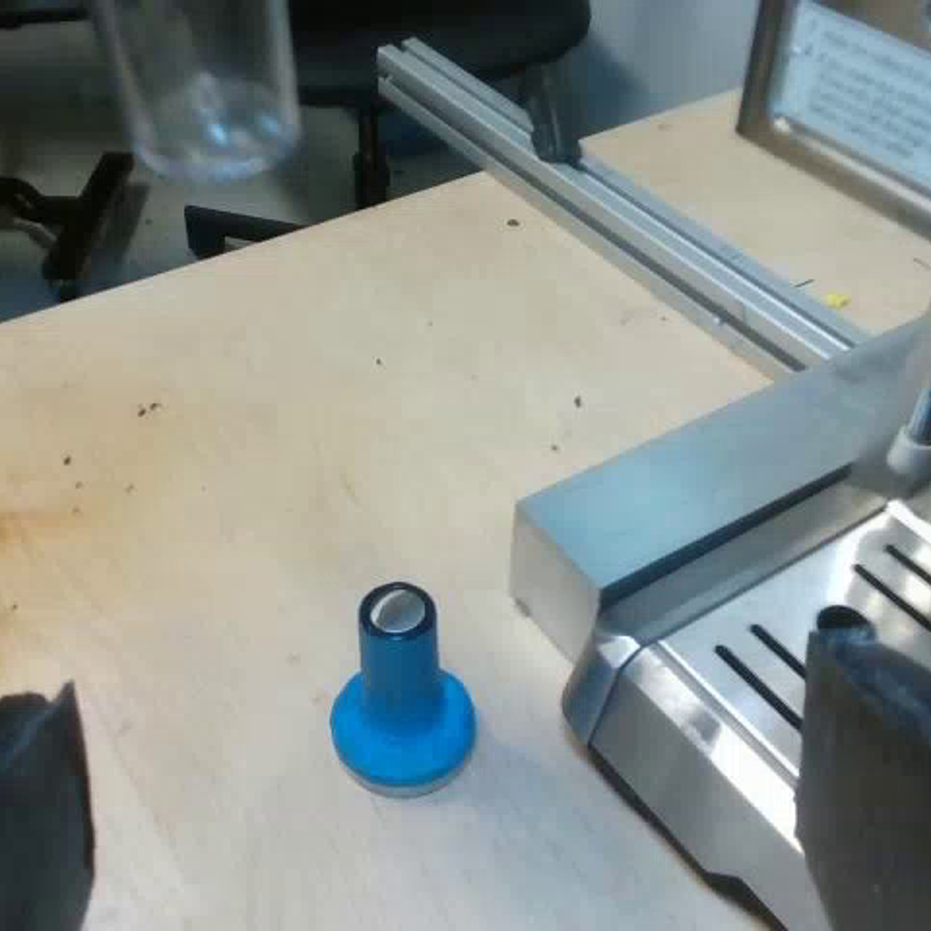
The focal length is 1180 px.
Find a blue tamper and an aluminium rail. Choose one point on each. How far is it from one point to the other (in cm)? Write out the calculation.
Blue tamper: at (402, 699), depth ≈ 38.5 cm
Aluminium rail: at (613, 192), depth ≈ 63.6 cm
Difference across the image ≈ 25.2 cm
Depth difference = 63.6 − 38.5 = 25.1 cm
Straight-line distance = √(difference across the image² + depth difference²) = √(25.2² + 25.1²) = 35.6 cm
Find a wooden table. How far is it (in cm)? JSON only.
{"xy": [169, 483], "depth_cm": 51.4}
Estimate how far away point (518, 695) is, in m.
0.432
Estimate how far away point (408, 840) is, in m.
0.389
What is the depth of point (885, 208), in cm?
24.5
